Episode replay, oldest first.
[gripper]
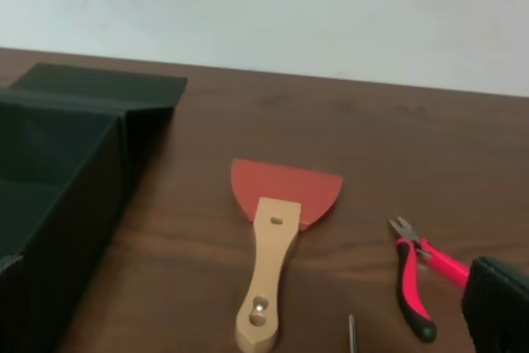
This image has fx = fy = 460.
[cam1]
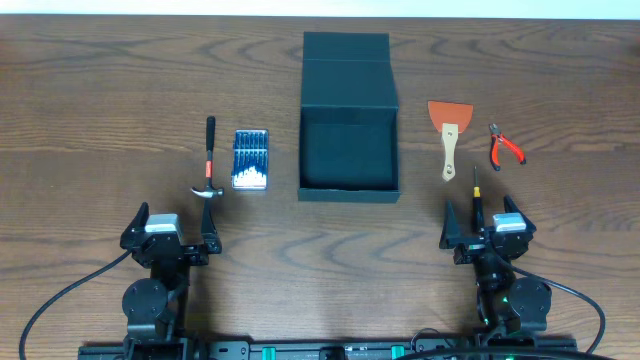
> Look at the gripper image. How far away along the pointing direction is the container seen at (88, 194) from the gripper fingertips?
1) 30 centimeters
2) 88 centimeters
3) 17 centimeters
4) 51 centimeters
3
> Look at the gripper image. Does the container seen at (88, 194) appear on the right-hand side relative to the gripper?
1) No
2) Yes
1
